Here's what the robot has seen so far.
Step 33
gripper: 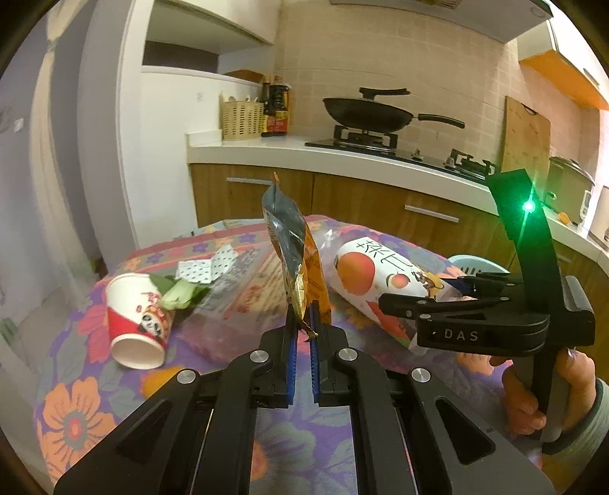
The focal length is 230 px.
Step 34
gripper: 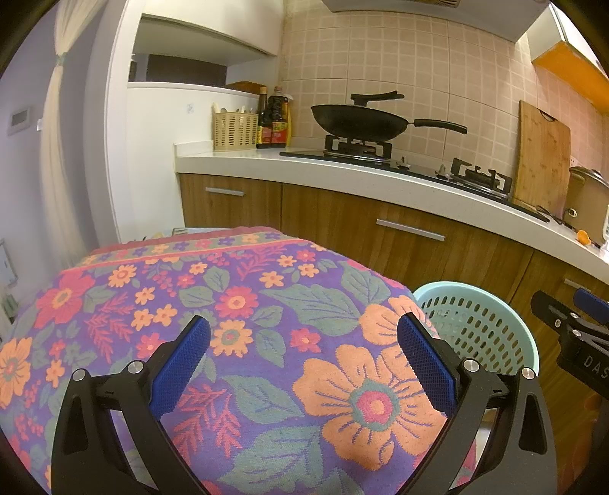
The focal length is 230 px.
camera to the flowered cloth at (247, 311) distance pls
approximately 230 millimetres
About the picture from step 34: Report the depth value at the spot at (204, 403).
approximately 137 millimetres
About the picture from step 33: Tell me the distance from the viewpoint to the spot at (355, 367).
approximately 68 millimetres
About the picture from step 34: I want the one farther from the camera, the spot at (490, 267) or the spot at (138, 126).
the spot at (138, 126)
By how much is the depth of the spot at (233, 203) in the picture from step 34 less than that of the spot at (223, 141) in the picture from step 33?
107 millimetres
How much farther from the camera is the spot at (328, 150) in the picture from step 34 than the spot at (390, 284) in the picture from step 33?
556 millimetres
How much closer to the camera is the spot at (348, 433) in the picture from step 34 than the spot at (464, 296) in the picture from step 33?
60 millimetres
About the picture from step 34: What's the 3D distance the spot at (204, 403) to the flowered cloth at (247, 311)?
approximately 108 millimetres
